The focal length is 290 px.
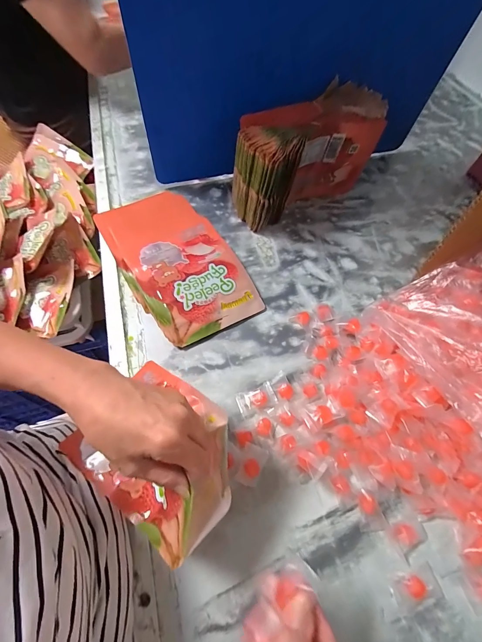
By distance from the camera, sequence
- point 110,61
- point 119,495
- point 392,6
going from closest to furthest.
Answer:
point 119,495, point 392,6, point 110,61

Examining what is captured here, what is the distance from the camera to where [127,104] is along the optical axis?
80.4 cm

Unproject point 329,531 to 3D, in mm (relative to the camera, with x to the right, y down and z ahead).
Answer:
(105, 249, 347)

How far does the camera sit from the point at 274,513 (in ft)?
1.164

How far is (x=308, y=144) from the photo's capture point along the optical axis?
0.512m

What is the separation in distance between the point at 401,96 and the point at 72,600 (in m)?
0.867

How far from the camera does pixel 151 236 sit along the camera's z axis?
53.5cm

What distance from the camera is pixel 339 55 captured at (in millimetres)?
443

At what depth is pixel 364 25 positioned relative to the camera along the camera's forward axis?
406mm

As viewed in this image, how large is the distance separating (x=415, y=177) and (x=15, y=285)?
2.949 feet

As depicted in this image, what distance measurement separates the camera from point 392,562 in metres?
0.337

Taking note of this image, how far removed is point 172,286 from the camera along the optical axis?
1.535 ft

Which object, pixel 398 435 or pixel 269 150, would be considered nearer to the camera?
pixel 398 435

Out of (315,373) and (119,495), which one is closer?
(119,495)

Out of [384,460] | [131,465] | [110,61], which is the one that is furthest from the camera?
[110,61]

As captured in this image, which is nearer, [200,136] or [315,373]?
[315,373]

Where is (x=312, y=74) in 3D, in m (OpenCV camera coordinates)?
(0.111, -0.383, 0.455)

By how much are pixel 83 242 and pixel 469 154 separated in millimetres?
972

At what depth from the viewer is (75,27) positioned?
623 millimetres

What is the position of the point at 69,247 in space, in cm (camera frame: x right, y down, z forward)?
(-35.7, -15.3, 61.1)

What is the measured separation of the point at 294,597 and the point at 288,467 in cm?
15.8

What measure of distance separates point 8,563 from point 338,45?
662 millimetres

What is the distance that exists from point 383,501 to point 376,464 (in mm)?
48
